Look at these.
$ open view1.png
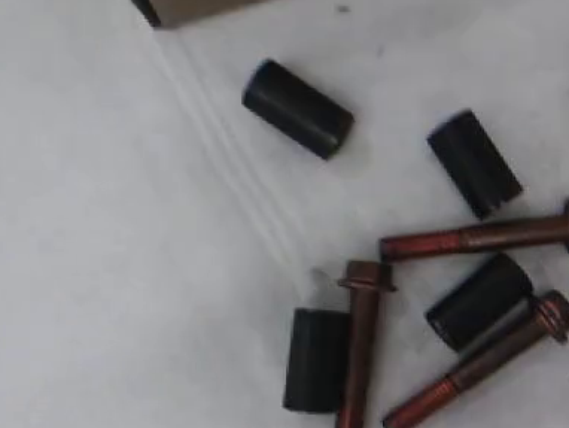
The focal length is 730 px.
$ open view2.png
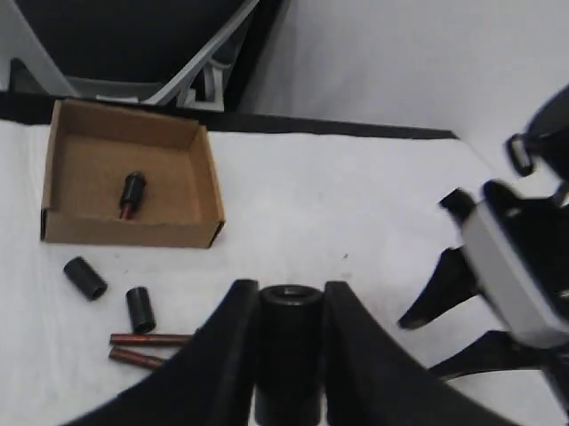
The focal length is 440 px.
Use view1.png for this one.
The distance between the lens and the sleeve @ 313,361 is 234 mm.
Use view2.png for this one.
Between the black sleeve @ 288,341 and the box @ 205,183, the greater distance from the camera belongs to the box.
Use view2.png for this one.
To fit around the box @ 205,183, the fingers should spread 156 mm.
